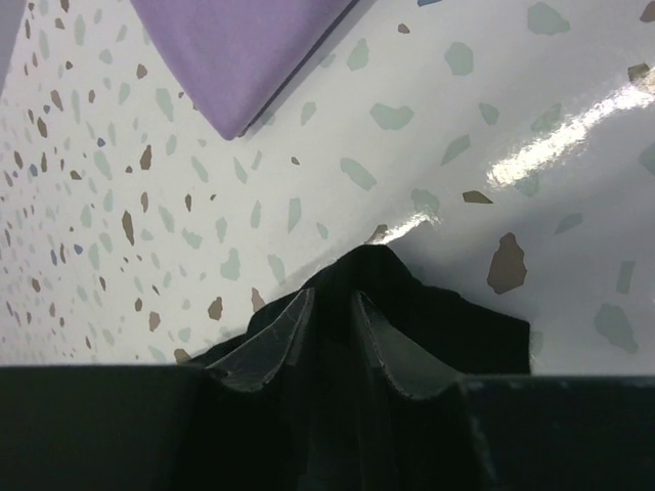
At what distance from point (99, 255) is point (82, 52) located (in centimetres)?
14.9

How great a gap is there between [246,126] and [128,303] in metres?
0.198

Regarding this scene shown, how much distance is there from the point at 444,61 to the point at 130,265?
25.9cm

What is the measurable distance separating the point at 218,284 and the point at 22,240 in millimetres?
313

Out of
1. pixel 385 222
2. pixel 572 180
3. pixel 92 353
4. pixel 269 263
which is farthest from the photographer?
pixel 92 353

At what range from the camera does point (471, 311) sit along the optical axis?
152mm

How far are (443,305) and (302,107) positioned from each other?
106mm

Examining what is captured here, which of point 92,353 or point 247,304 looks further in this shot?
point 92,353

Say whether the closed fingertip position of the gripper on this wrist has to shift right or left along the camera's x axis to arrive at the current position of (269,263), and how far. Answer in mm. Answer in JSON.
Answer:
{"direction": "left", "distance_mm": 34}

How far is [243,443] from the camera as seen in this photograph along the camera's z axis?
5.6cm

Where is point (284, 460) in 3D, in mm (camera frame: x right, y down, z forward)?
(-12, 47, 90)

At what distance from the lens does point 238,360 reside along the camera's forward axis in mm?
83

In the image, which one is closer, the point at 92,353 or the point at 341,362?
the point at 341,362

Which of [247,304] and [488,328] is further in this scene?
[247,304]

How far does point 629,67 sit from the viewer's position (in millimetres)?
114

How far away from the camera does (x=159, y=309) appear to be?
28.8 centimetres

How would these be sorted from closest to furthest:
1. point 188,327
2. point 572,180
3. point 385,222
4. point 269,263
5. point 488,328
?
point 572,180 < point 488,328 < point 385,222 < point 269,263 < point 188,327

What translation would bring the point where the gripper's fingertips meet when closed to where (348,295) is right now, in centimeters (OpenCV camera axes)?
(0.6, -0.2, 0.1)

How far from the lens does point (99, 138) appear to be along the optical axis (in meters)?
0.286

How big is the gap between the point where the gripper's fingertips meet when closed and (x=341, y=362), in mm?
29

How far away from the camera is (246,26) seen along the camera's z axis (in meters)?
0.167

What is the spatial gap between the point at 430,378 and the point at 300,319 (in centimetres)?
5.4

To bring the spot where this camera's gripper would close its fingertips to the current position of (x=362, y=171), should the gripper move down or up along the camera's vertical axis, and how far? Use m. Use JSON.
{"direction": "up", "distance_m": 0.052}

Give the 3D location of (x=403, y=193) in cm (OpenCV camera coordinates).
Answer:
(2.7, -2.3, 16.2)

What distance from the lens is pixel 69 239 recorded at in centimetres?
35.0

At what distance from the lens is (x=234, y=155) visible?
0.212 metres

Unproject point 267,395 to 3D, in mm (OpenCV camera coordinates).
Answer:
(-11, 24, 68)
